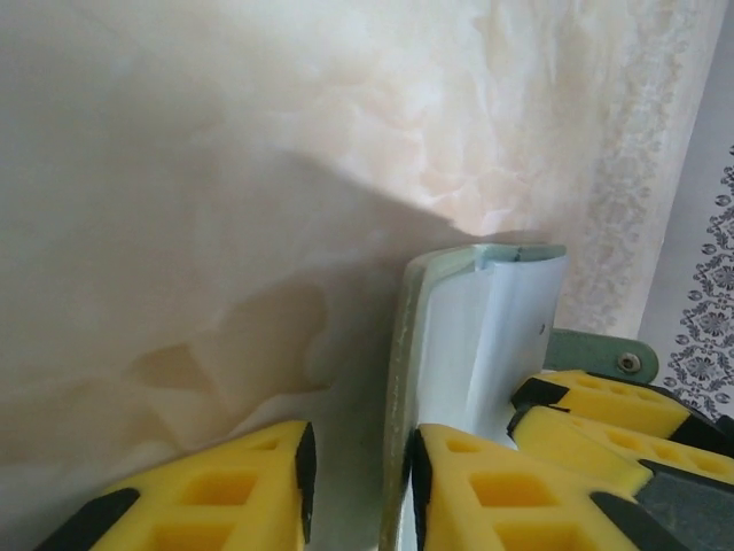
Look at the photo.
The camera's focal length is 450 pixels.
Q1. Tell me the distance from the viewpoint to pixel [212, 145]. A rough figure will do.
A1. The camera sees pixel [212, 145] at a depth of 7 centimetres.

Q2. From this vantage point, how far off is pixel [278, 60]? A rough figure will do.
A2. Measured from the camera, pixel [278, 60] is 7 centimetres away.

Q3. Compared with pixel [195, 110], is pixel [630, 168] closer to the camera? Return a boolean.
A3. false

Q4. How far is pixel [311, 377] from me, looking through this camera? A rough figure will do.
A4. Pixel [311, 377] is at a depth of 10 centimetres.

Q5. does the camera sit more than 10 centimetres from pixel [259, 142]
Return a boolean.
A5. false

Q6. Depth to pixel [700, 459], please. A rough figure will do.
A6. Measured from the camera, pixel [700, 459] is 14 centimetres away.

